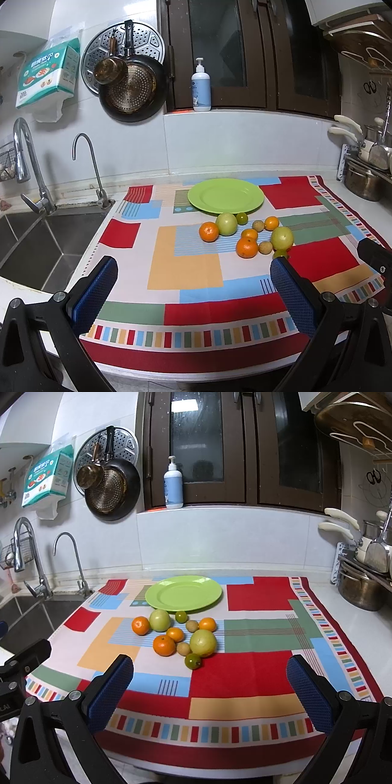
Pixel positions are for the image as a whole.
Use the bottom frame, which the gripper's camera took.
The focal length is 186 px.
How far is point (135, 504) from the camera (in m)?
0.523
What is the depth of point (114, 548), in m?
0.605
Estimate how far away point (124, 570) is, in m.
0.640
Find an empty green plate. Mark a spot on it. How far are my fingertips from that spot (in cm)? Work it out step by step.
Where the fingertips would meet: at (211, 651), depth ≈ 12.9 cm
Empty green plate: at (183, 593), depth ≈ 54.8 cm
Ahead = object depth - fingertip depth = 54.8 - 12.9 = 41.9 cm
Right of the fingertips ≈ -7.9 cm
Down from the fingertips ≈ -5.5 cm
Distance = √(ahead² + right² + down²) = √(41.9² + (-7.9)² + (-5.5)²) = 43.0 cm
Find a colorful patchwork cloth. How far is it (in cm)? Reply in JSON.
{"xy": [268, 664], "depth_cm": 30.8}
